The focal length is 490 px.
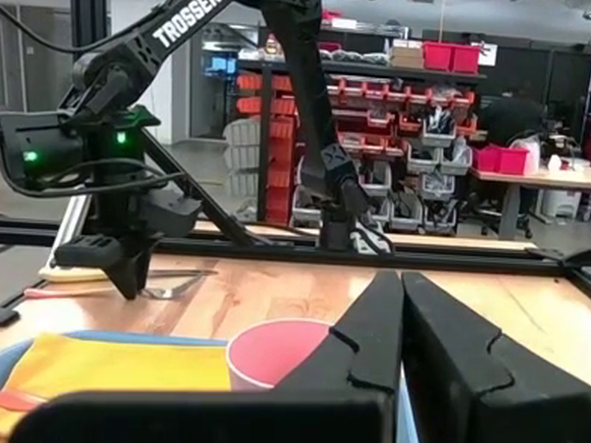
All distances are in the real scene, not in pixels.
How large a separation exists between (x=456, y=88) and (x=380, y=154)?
0.44 m

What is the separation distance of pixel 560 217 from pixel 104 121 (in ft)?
11.95

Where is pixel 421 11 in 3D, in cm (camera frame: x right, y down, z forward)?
(117.5, -196.6, 437.9)

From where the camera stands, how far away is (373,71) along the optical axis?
2.09 m

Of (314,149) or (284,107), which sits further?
(284,107)

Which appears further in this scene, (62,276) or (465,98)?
(465,98)

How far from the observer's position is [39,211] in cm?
322.9

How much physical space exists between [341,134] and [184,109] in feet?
9.82

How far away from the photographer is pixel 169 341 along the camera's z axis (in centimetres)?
46.8

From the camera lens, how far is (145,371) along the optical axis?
0.43 m

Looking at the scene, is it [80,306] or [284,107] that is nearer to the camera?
[80,306]

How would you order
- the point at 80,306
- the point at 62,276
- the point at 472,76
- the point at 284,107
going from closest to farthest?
the point at 80,306
the point at 62,276
the point at 472,76
the point at 284,107

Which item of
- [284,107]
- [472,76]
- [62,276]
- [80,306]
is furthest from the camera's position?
[284,107]

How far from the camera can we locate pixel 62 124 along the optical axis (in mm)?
501

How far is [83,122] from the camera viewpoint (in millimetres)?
503

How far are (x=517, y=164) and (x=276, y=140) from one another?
115.8 centimetres

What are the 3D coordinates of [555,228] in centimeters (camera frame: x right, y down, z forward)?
(187.3, 5.0, 332.5)

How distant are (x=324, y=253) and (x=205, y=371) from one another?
1.077 ft

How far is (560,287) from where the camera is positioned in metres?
0.67

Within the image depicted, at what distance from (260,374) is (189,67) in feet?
15.71

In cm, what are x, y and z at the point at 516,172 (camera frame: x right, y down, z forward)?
(97.9, -21.7, 205.9)

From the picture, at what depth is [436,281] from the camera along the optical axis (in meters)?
0.67

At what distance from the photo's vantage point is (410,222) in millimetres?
2127
